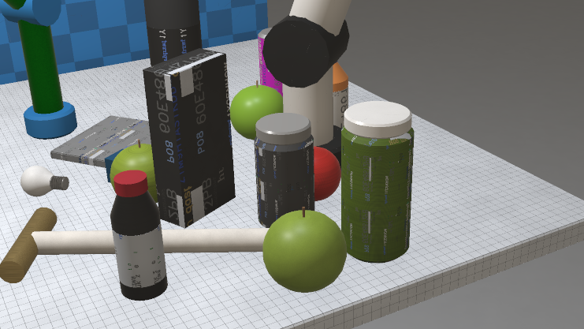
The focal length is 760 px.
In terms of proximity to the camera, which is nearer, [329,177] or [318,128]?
[329,177]

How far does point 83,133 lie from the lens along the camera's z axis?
107.6cm

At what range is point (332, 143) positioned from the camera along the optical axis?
96.1 centimetres

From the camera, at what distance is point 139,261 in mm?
706

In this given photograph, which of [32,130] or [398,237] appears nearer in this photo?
[398,237]

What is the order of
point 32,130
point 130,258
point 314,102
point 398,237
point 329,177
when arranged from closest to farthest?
point 130,258 → point 398,237 → point 329,177 → point 314,102 → point 32,130

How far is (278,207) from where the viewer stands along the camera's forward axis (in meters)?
0.810

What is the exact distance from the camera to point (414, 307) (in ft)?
5.875

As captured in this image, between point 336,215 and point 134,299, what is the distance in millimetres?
254

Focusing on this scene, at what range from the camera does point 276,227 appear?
2.331ft

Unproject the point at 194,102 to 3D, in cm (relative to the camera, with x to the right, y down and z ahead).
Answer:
(-10.4, -6.6, 80.8)

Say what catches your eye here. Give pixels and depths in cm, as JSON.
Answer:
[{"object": "bulb", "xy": [42, 181], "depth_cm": 90.6}, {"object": "box", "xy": [191, 135], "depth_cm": 81.6}, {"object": "bottle", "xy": [138, 237], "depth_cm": 69.5}, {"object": "jar", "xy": [284, 166], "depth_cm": 78.8}]

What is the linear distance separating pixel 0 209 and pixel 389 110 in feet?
1.582

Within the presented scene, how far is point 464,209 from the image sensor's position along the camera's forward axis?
86.9 cm

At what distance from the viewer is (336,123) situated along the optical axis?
1047 mm

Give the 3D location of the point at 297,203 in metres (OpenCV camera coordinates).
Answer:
(0.006, 0.042, 0.810)

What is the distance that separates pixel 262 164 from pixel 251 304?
15.7cm

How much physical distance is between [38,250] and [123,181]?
171mm
